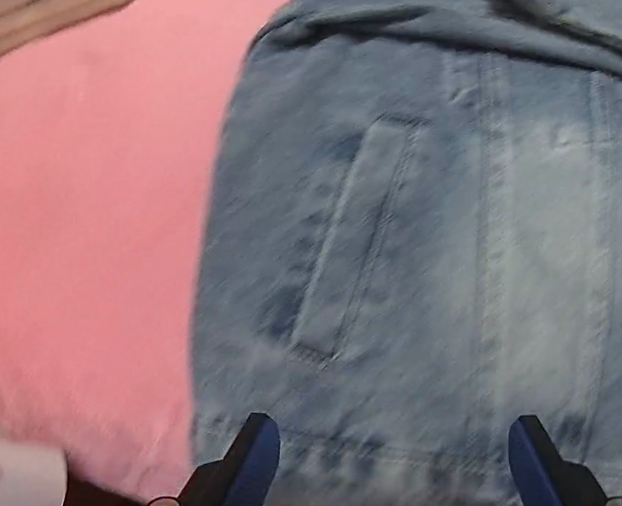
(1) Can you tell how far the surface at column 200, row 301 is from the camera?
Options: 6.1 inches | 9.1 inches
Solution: 9.1 inches
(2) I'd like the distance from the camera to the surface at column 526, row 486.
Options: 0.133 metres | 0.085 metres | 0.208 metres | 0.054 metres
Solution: 0.085 metres
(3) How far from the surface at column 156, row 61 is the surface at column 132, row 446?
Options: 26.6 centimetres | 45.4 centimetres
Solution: 26.6 centimetres
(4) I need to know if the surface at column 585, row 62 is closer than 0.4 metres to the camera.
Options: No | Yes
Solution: Yes
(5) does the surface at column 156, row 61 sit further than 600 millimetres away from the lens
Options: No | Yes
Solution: No
